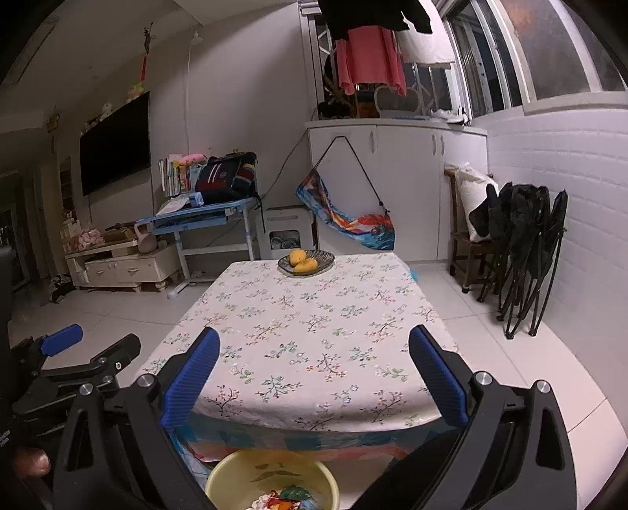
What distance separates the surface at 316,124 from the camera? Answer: The estimated depth of the surface at 316,124 from the camera is 126.3 centimetres.
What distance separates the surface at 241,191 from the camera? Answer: The estimated depth of the surface at 241,191 from the camera is 126.2 centimetres.
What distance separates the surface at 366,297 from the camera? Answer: The estimated depth of the surface at 366,297 from the camera is 47.0 centimetres.
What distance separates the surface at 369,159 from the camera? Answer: The estimated depth of the surface at 369,159 from the camera is 131.2 centimetres.
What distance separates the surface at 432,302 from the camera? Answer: The estimated depth of the surface at 432,302 from the camera is 116.0 centimetres.
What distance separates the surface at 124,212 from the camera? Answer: The estimated depth of the surface at 124,212 from the camera is 173.5 centimetres.
